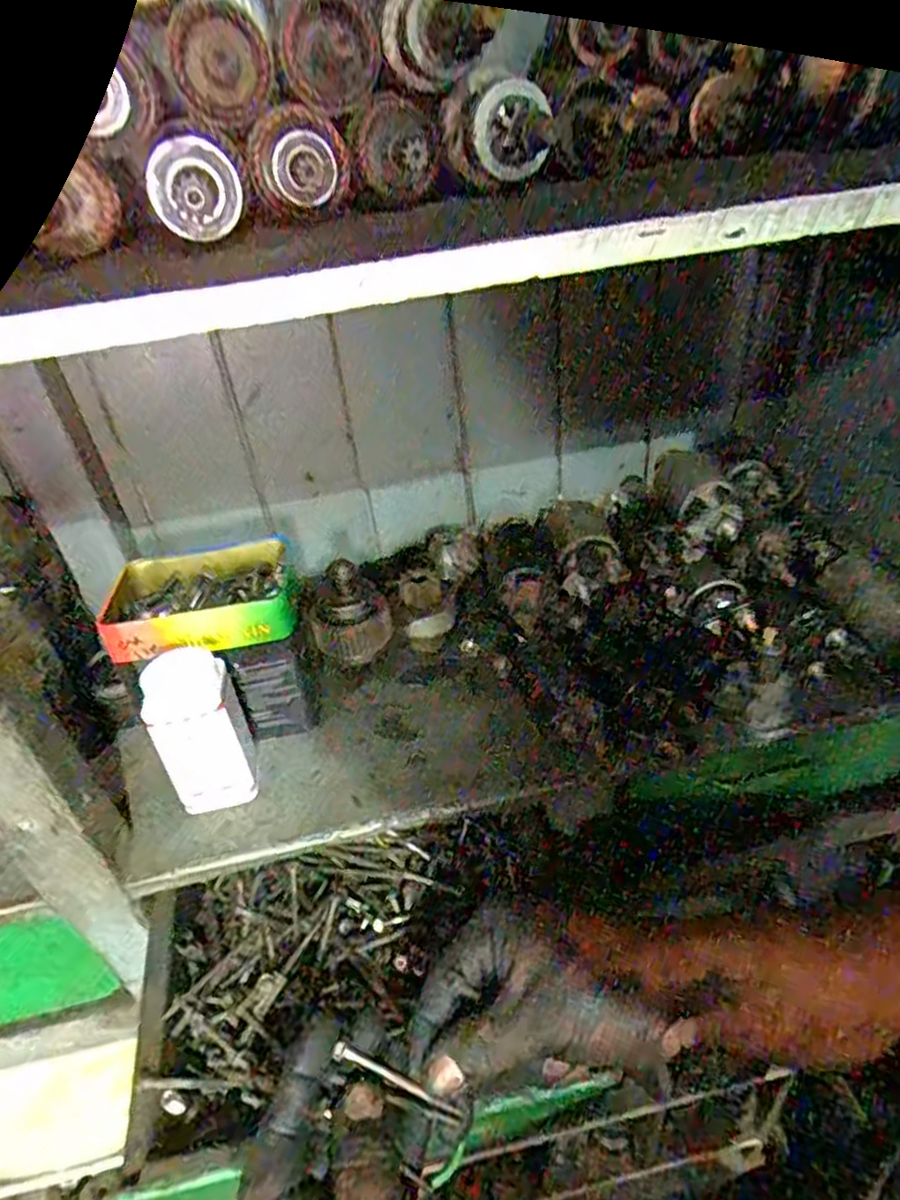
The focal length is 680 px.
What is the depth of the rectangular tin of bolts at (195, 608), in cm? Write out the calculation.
Edges: (97, 622), (293, 592)
Actual size ≈ 14.2 cm
Size in pixels = √((293 - 97)² + (622 - 592)²) = 198 px
Distance from the camera = focal length × actual size / size in pixels = 680 × 14.2 / 198 = 48.8 cm
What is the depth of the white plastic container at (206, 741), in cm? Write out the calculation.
Edges: (171, 650), (228, 809)
Actual size ≈ 11.1 cm
Size in pixels = √((228 - 171)² + (809 - 650)²) = 169 px
Distance from the camera = focal length × actual size / size in pixels = 680 × 11.1 / 169 = 44.7 cm
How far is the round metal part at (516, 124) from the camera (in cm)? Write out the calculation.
Edges: (511, 76), (511, 184)
Actual size ≈ 5.5 cm
Size in pixels = 184 - 76 = 108 px
Distance from the camera = focal length × actual size / size in pixels = 680 × 5.5 / 108 = 34.6 cm
